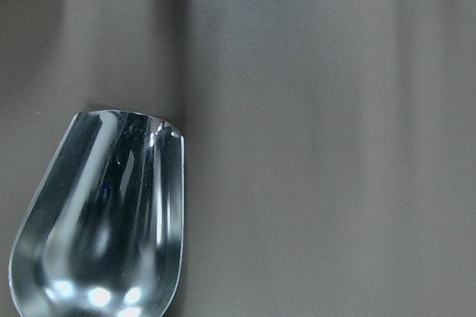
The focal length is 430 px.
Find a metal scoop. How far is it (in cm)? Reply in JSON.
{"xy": [103, 240], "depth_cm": 25.8}
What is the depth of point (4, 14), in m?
0.287
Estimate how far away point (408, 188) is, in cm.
29.3
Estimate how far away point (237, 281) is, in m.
0.291
